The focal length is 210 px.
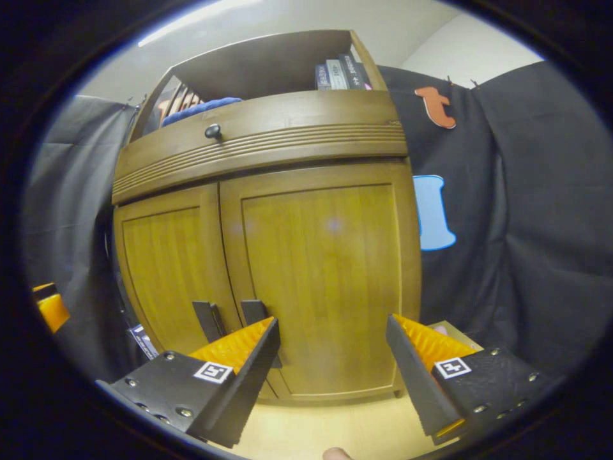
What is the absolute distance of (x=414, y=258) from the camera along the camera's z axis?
256 millimetres

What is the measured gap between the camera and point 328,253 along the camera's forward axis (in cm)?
26.7

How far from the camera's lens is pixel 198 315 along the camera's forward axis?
10.38 inches

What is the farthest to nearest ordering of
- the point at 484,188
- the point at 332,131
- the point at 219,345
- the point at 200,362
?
1. the point at 484,188
2. the point at 332,131
3. the point at 219,345
4. the point at 200,362

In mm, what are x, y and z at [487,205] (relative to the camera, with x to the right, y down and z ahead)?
(878, -148, 708)

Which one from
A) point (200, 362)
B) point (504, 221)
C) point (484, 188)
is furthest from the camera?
point (484, 188)

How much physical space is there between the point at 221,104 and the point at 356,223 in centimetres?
36.4

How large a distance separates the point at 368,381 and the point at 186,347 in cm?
37.5

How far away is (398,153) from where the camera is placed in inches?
9.78

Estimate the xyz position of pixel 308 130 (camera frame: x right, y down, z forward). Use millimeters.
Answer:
(-1, -161, 262)

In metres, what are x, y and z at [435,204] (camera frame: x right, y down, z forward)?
(0.547, -0.127, 0.743)

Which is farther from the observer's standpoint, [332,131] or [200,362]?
[332,131]

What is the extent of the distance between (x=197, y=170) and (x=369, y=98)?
30.1cm

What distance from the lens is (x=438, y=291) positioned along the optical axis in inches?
31.32

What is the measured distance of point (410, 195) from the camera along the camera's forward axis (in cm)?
25.4

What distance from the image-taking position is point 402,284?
0.850 ft

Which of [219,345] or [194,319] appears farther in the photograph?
[194,319]

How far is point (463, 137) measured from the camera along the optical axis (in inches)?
29.47

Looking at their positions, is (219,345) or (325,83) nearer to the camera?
(219,345)

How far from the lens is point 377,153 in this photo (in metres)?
0.251

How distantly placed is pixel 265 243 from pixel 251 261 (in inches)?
1.46

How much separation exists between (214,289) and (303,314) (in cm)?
14.3

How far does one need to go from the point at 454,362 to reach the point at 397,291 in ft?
0.700
